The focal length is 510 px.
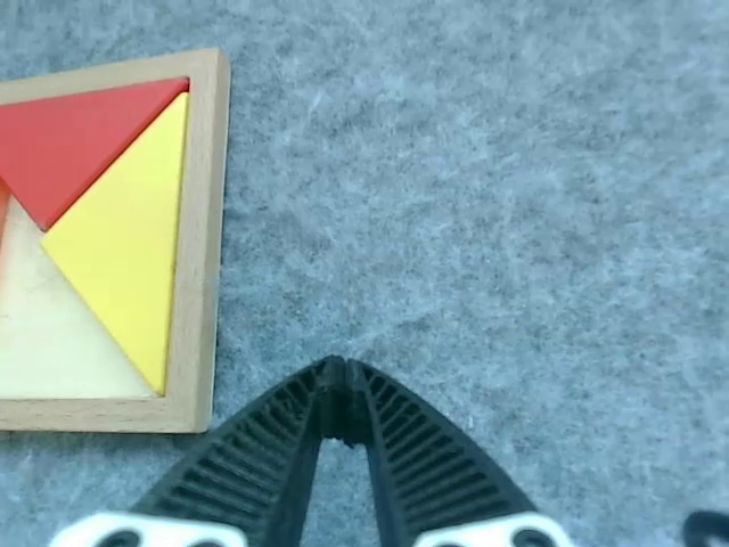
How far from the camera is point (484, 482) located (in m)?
0.09

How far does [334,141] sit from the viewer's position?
0.522 feet

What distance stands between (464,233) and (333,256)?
0.04m

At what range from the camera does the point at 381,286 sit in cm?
14.7

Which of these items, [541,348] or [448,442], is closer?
[448,442]

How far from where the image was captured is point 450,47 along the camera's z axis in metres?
0.16

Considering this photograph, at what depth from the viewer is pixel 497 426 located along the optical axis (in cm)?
13.3

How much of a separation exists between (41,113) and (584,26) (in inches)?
6.95

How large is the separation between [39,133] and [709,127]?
205mm

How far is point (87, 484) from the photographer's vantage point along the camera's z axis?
15.3 cm

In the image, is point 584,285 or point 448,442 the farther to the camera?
point 584,285

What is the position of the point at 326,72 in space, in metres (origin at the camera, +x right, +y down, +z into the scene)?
(-0.016, -0.064, 0.165)

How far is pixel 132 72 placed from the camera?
170mm

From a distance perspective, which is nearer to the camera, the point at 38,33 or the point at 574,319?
the point at 574,319

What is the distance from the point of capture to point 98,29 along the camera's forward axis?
189mm

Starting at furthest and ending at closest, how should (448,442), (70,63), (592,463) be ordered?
(70,63)
(592,463)
(448,442)

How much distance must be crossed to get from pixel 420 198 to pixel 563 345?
0.06 meters

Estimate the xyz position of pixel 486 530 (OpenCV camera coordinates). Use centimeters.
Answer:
(1.6, 3.8, 7.7)

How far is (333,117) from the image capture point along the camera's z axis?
0.16 m

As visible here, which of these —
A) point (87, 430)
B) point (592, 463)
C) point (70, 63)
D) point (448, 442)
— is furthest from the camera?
point (70, 63)

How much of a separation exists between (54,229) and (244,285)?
0.212ft

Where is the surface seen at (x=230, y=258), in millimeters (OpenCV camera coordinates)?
(-45, -5, 158)

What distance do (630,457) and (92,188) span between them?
172 millimetres
